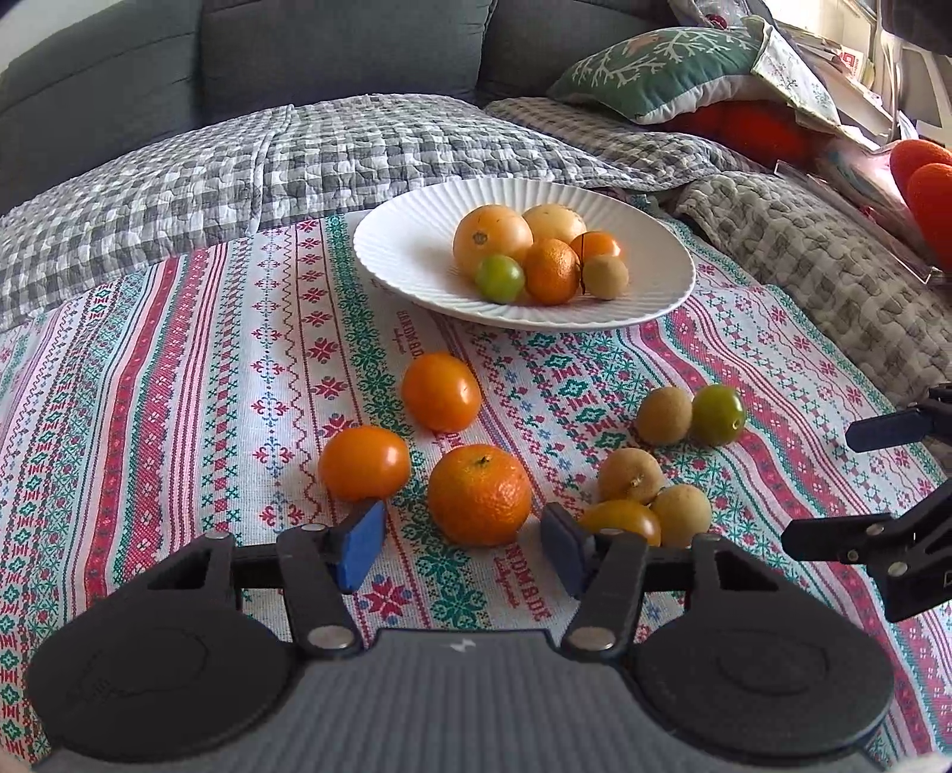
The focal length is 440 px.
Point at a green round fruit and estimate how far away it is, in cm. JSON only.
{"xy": [500, 280], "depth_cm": 23.2}
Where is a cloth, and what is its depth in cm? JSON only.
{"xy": [179, 398], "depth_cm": 20.0}
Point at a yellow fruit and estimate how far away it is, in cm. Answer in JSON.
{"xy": [682, 508], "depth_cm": 14.7}
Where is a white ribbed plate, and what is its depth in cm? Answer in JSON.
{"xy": [404, 239], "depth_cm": 27.4}
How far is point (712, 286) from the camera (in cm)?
30.1
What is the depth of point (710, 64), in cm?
38.0
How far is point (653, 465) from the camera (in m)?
0.159
